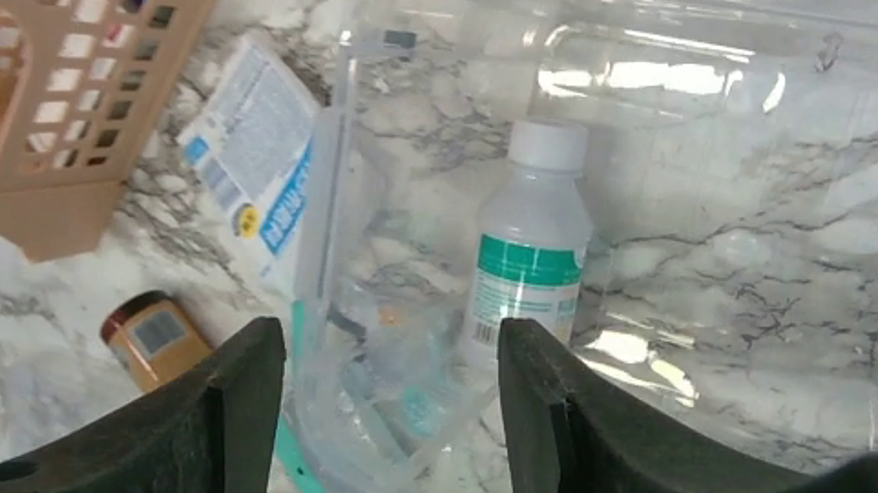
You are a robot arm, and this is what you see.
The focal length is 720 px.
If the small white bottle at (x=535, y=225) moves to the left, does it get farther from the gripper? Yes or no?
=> no
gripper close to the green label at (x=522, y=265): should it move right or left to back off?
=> left
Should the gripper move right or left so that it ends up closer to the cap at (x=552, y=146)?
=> right
